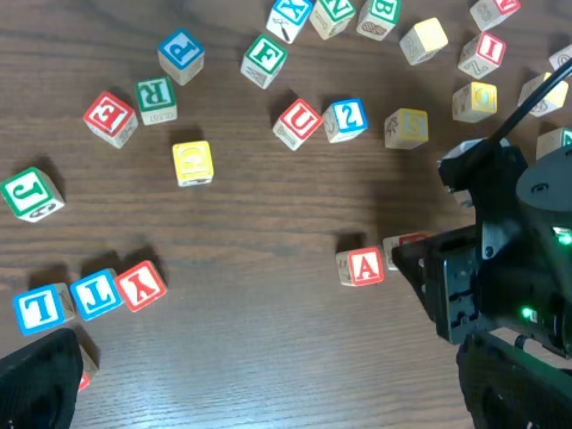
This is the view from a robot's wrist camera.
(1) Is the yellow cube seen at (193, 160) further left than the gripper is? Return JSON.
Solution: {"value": true}
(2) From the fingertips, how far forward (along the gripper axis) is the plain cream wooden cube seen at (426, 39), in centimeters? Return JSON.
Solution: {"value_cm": 35.1}
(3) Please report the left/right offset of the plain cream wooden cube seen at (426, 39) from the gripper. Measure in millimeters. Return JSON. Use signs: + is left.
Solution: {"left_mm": -159}
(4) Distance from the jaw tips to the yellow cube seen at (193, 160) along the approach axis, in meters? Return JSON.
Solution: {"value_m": 0.237}
